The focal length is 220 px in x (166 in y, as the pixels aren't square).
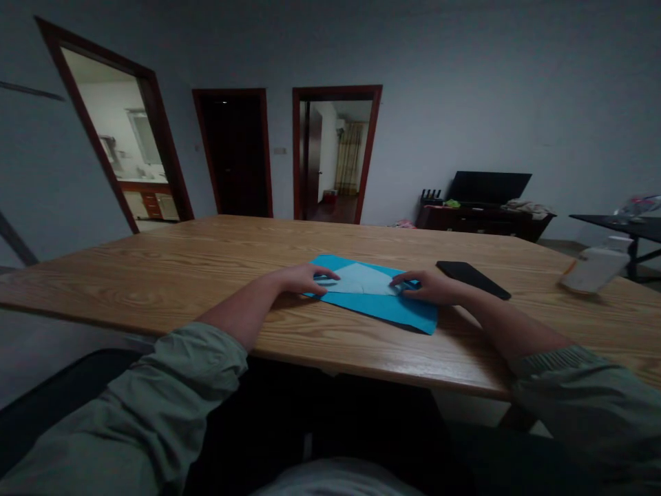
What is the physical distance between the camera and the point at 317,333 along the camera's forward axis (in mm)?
321

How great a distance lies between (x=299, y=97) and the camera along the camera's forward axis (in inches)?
80.29

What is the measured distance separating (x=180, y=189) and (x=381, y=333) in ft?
8.95

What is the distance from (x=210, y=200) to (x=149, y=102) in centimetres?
131.7

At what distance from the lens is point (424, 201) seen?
2375 millimetres

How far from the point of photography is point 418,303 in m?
0.40

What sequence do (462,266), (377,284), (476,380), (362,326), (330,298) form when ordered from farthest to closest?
1. (462,266)
2. (377,284)
3. (330,298)
4. (362,326)
5. (476,380)

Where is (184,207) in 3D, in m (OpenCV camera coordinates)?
(-1.654, -0.615, 2.343)

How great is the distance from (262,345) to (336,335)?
10.6cm

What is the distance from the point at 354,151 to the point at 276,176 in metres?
3.97

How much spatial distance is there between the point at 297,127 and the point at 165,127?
1.22m

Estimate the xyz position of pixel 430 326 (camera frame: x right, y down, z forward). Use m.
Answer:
(0.153, 0.161, 0.343)

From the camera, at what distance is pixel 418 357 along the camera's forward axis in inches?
11.55

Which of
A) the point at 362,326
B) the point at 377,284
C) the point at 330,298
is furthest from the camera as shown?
the point at 377,284

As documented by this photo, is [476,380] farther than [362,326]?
No

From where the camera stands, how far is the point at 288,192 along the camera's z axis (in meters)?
2.56

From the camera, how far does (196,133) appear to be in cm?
222.4

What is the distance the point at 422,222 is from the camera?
7.860ft

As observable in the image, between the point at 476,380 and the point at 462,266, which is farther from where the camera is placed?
the point at 462,266

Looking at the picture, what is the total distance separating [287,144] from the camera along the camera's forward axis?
2238 mm

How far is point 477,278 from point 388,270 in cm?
19.0

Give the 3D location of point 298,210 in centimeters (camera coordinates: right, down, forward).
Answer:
(-42.0, -65.3, 278.2)
